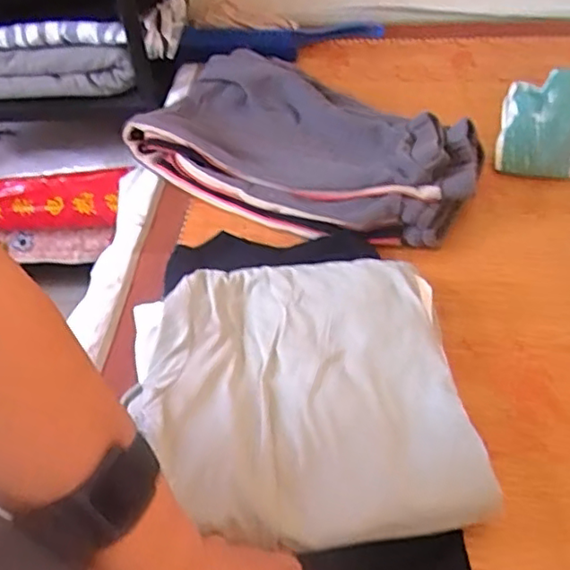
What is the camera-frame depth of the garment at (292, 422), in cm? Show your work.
Opposite edges: (126, 407), (465, 407)
Real span across the line of sight ≈ 28.7 cm
Span in the image = 465 - 126 = 339 px
Focal length ≈ 610 px
Depth = focal length × real span / span in the image = 610 × 28.7 / 339 = 51.6 cm
